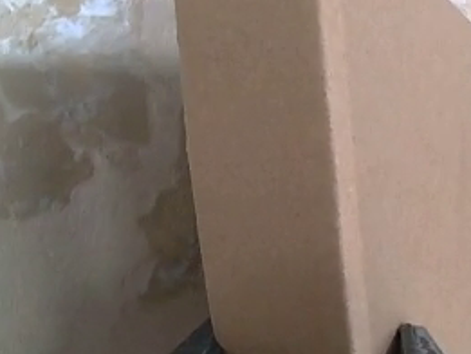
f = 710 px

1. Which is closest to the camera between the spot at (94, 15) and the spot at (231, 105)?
the spot at (231, 105)
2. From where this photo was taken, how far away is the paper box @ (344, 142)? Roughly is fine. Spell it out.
eleven centimetres
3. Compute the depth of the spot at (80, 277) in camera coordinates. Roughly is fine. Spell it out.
eighteen centimetres
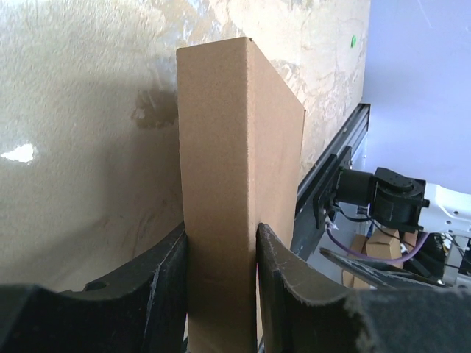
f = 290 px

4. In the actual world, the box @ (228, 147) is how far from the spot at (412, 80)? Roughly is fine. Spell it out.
sixty-eight centimetres
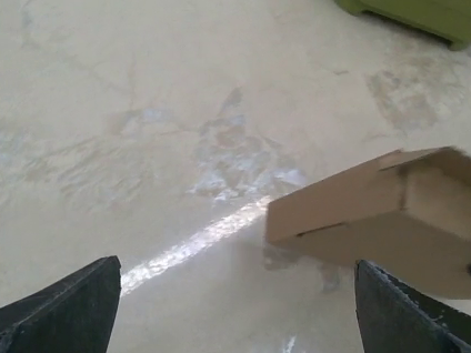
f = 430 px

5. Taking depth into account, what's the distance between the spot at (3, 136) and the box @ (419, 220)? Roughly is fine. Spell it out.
thirty centimetres
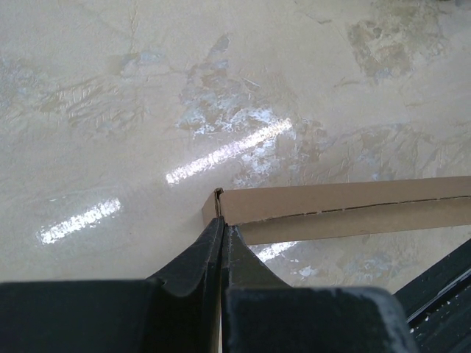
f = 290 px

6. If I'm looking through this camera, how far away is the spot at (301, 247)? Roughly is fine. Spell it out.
thirty centimetres
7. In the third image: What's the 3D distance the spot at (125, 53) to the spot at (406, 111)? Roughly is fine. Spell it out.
thirty centimetres
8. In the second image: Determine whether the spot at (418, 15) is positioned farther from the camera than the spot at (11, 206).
yes
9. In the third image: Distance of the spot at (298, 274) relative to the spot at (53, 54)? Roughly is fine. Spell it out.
twenty-eight centimetres
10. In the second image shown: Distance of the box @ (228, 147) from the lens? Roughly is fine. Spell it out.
eleven centimetres
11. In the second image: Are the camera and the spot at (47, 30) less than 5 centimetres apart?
no
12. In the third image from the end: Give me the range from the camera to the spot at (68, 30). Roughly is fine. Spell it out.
twelve centimetres
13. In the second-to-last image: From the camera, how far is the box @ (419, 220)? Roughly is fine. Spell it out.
twenty-one centimetres
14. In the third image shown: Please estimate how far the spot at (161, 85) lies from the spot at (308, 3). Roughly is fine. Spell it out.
twenty-one centimetres
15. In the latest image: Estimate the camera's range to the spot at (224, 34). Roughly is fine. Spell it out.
thirty-one centimetres
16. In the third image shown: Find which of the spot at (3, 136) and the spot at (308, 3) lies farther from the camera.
the spot at (308, 3)
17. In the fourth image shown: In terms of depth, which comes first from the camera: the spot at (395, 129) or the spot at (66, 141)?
the spot at (66, 141)
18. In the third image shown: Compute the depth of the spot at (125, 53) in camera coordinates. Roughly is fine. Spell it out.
forty centimetres
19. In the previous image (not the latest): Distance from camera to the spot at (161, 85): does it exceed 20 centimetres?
yes
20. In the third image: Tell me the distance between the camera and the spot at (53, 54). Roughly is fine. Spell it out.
thirty-eight centimetres
